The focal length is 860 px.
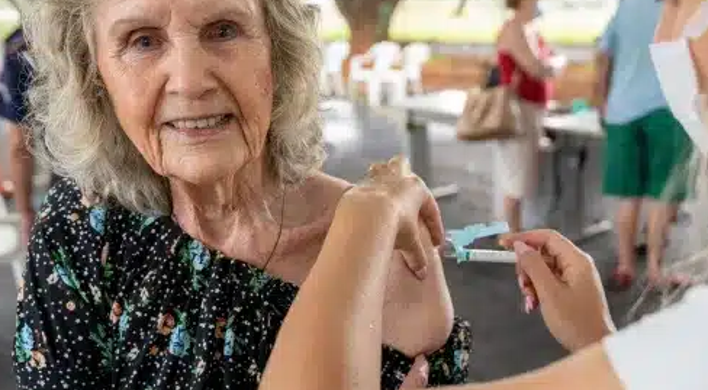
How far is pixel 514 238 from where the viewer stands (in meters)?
1.26

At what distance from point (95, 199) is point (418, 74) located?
10.0 metres

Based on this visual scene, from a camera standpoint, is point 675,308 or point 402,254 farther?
point 402,254

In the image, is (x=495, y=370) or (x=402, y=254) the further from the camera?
(x=495, y=370)

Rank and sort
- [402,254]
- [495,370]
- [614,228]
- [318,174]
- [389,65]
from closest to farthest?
[402,254]
[318,174]
[495,370]
[614,228]
[389,65]

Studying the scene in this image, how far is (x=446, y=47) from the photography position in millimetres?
14340

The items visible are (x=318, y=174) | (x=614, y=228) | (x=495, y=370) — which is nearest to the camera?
(x=318, y=174)

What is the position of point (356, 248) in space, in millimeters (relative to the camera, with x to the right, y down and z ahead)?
(3, 56, 901)

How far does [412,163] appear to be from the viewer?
289 inches

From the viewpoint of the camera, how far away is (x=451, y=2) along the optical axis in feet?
42.3

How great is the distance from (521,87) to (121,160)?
4264 millimetres

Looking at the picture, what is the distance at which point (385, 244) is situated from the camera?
929mm

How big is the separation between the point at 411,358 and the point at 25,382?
59 centimetres

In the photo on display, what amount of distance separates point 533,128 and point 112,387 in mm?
4466

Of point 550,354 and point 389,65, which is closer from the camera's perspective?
point 550,354

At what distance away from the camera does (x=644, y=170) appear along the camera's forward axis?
4.78 m

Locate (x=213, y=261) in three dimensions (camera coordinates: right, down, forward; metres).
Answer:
(-0.22, 0.10, 1.37)

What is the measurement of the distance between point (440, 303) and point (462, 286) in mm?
3657

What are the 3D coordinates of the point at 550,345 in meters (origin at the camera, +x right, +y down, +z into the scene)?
(0.97, 0.74, 4.22)

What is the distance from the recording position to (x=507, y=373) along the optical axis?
3971mm

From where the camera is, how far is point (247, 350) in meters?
1.31

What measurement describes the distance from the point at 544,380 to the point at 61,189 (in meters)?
1.08

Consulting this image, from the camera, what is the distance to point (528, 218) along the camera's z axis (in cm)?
603
